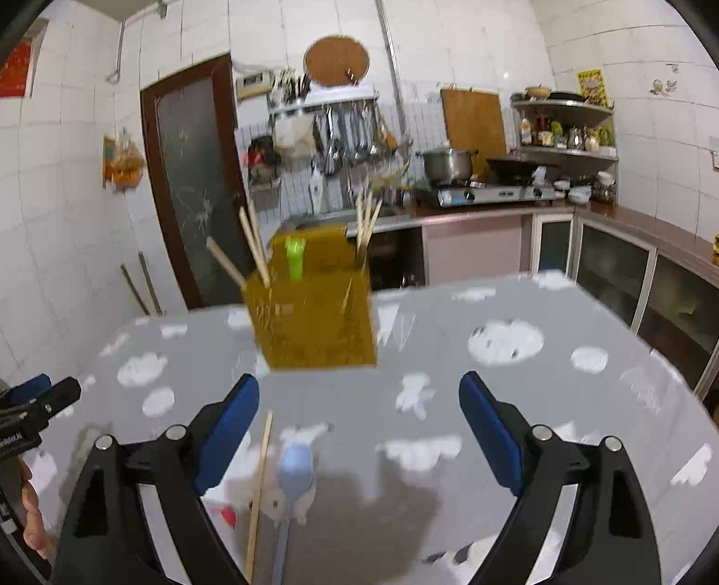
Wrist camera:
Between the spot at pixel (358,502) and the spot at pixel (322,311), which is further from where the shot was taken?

spot at pixel (322,311)

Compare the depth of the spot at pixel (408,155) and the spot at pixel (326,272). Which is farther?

spot at pixel (408,155)

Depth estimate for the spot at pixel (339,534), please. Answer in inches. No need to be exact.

6

